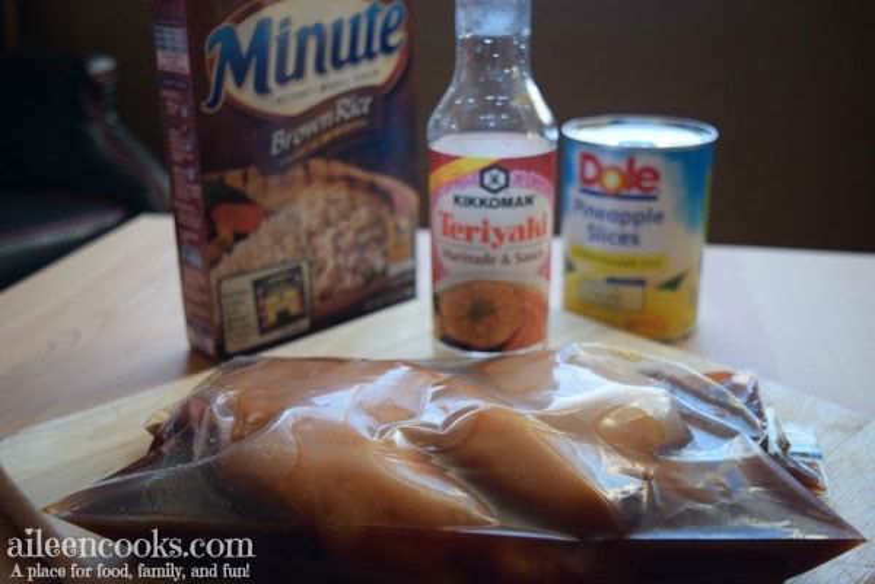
- From the camera, how far is the metal can at (635,221), in cm? Format: JSON
- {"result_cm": 76.1}
- What depth does the camera see the bottle label at (492,250) at, in cm? Format: JSON
- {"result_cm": 72.7}
- i need the depth for the dole logo at (619,177)
(in cm) Format: JSON
- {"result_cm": 75.7}
